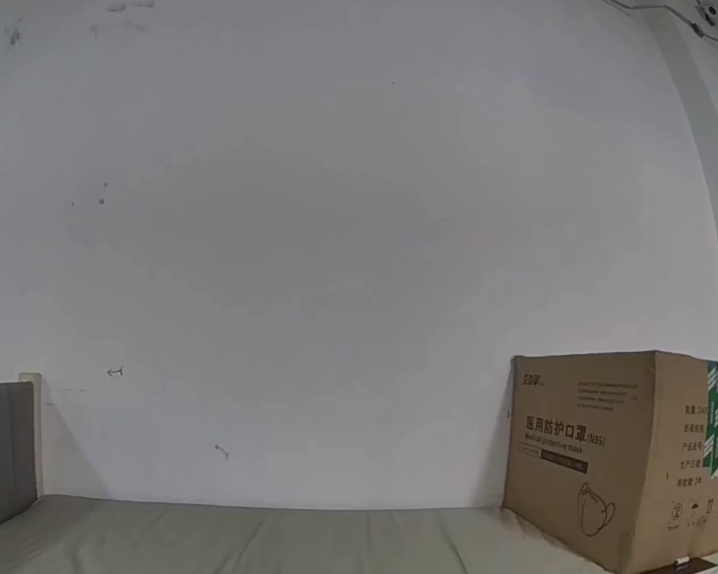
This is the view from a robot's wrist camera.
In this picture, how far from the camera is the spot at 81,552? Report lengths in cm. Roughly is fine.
It's 61 centimeters away.

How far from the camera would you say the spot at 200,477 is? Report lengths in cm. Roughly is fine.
About 108 centimeters from the camera.

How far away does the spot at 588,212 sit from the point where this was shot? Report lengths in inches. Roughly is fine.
It's roughly 62 inches from the lens.

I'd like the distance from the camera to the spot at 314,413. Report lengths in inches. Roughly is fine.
Roughly 47 inches from the viewpoint.

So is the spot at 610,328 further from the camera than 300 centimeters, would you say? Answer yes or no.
No

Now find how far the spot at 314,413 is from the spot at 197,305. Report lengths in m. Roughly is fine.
Roughly 0.47 meters in a straight line.

